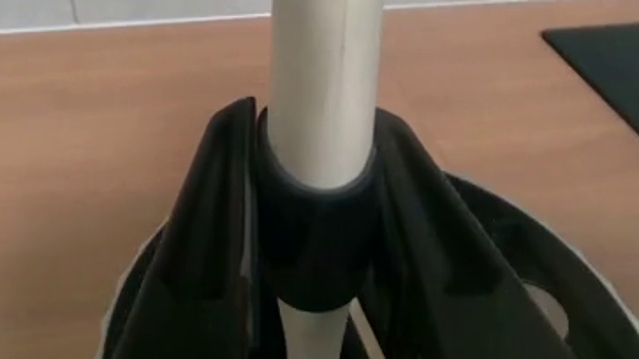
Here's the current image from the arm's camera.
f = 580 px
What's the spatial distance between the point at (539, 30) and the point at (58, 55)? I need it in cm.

~48.8 cm

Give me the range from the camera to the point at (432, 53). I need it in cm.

~55.3 cm

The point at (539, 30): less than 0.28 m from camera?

No

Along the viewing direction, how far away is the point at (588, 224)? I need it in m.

~0.407 m

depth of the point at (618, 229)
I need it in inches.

~16.0 in

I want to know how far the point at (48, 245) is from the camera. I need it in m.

~0.382 m

